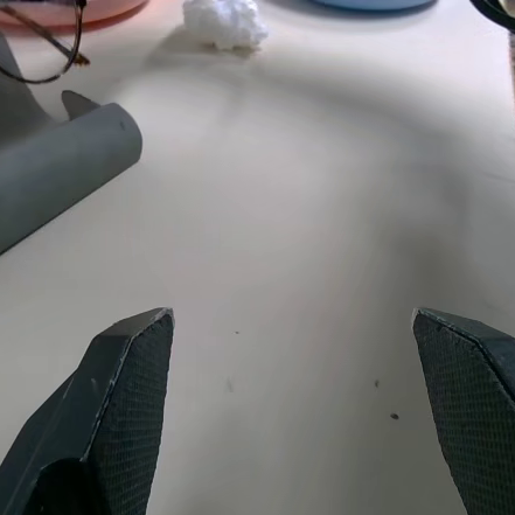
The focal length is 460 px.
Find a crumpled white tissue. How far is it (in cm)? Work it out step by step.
Location: (224, 21)
Edges: (185, 26), (263, 26)
Size in the image = 263 - 185 = 78 px
Physical size ≈ 6.0 cm
Distance from the camera = focal length × physical size / size in the image = 460 × 6.0 / 78 = 35.4 cm
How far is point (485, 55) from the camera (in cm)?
35.7
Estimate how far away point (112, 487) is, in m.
0.064
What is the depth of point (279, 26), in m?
0.379
